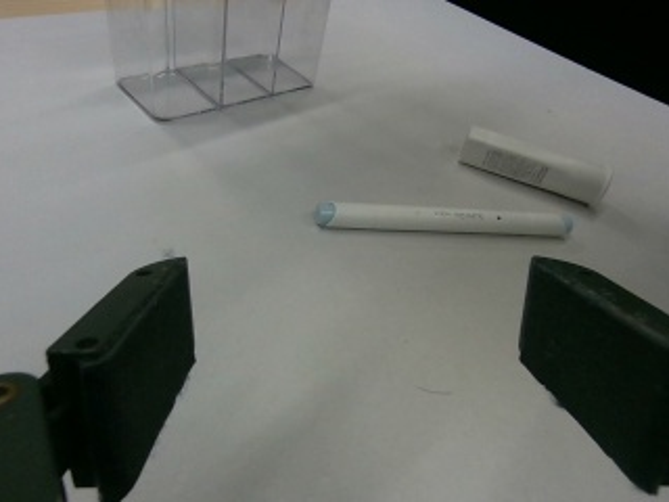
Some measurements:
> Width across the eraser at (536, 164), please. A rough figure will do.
1 inch
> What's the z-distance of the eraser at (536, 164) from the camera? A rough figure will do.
11 inches
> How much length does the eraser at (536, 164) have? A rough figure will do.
3 inches
